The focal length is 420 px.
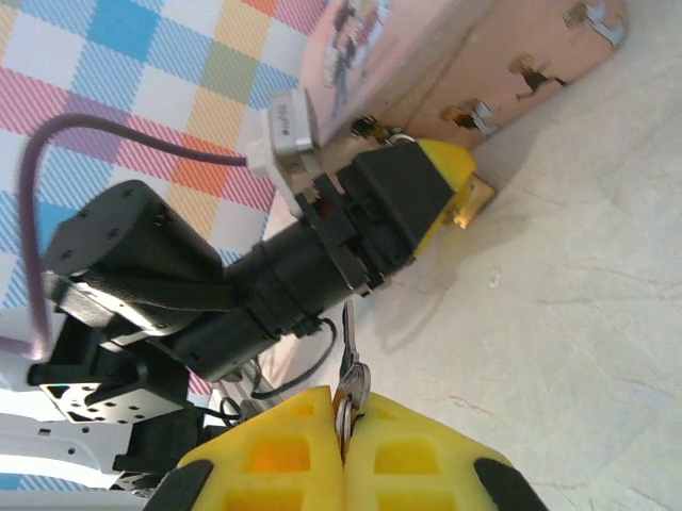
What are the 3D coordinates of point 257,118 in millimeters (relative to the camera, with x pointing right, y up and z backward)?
(-144, 253, -764)

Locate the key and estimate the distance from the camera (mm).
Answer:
(350, 373), 87 mm

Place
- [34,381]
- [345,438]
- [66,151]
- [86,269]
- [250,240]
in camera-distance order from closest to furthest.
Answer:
[345,438] → [86,269] → [34,381] → [66,151] → [250,240]

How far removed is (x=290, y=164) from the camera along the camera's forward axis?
24.8 cm

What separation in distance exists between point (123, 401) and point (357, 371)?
21.1 cm

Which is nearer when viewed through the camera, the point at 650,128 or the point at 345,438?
the point at 345,438

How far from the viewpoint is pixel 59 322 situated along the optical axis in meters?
0.246

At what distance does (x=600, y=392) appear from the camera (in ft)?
0.560

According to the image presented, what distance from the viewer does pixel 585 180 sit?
0.201m

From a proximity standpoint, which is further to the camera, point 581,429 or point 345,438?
point 581,429

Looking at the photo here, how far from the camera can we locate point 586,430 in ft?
0.562

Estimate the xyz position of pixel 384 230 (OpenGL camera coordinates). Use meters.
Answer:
(0.026, 0.014, -0.224)

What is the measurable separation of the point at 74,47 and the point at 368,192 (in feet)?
2.162

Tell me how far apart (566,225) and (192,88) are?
682 mm

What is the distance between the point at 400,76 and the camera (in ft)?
0.738

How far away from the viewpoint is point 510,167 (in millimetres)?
247

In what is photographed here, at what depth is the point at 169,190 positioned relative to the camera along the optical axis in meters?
0.705

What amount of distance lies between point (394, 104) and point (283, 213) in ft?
1.309
